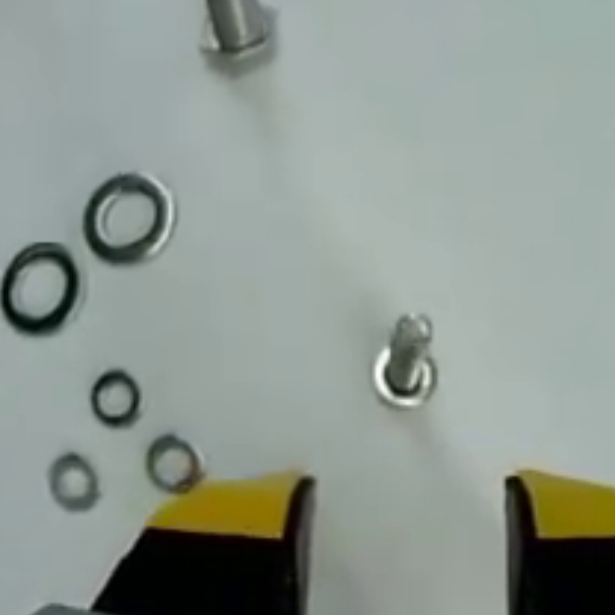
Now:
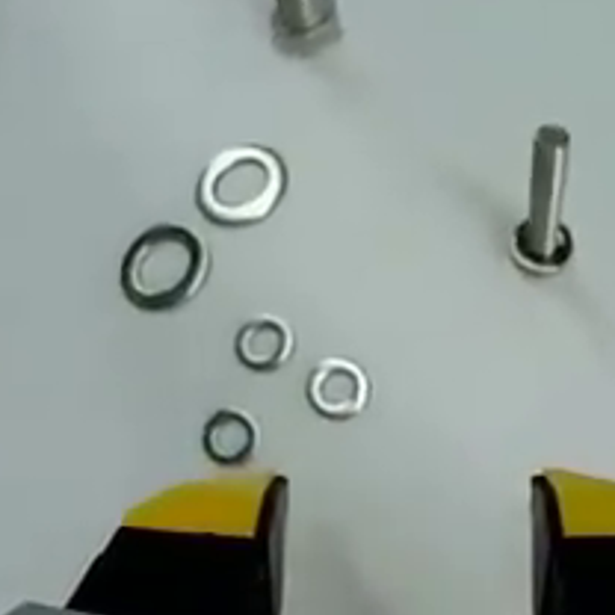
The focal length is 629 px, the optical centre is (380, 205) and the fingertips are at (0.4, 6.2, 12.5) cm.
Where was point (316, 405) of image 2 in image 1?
[155, 475]
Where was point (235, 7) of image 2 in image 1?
[173, 1]
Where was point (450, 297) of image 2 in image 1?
[306, 399]
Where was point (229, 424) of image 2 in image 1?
[75, 470]
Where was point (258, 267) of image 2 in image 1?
[131, 310]
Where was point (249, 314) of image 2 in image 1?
[111, 363]
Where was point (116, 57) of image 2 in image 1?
[46, 25]
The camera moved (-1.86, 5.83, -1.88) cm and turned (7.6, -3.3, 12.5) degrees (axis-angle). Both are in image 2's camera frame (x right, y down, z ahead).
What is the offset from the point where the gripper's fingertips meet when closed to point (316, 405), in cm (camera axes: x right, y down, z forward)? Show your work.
Match in image 1: (155, 475)
Lens distortion: too large to triangulate
Depth ≈ 18.3 cm
Right of the camera ≈ -1.9 cm
Down from the camera ≈ 6.0 cm
Offset = (right, down, depth) - fingertips = (-1.9, 6.0, 18.3) - (0.4, 6.2, 12.5) = (-2.3, -0.2, 5.8) cm
If I closed now, would that point be between the fingertips? no
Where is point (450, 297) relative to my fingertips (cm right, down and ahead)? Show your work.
Match in image 1: (306, 399)
Lens distortion: small
Corrected for the turn = (306, 399) rotated by (-7.6, 3.3, -12.5) degrees = (395, 502)
Shift in y = 502 - 297 = 205 px
Pixels from centre = 502 - 205 = 297 px
Depth = (focal length × move down - pixels from centre × move ahead) / shift = (629 × 5.83 - 297 × (-1.88)) / 205 = (3667.07 - (-558.36)) / 205 = 4225.43 / 205 = 20.6 cm
Right of the camera = (x - centre x) × depth / focal length = (450 - 380) × 20.6 / 629 = 2.3 cm
Down from the camera = (y - centre y) × depth / focal length = (297 - 205) × 20.6 / 629 = 3.0 cm
Offset = (right, down, depth) - fingertips = (2.3, 3.0, 20.6) - (0.4, 6.2, 12.5) = (1.9, -3.2, 8.1) cm
If I closed now, would that point be between the fingertips? no
